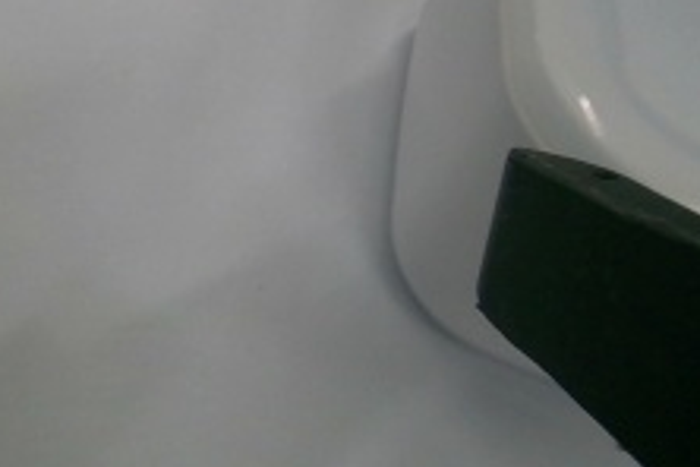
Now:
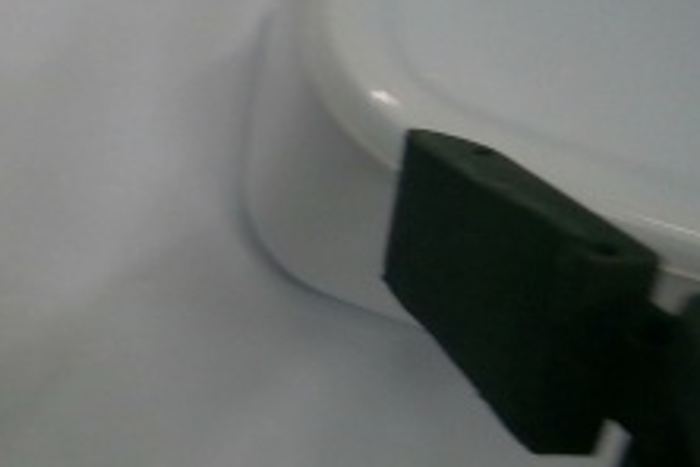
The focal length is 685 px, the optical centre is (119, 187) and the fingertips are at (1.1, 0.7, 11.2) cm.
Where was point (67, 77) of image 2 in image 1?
[176, 88]
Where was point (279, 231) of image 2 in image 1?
[419, 259]
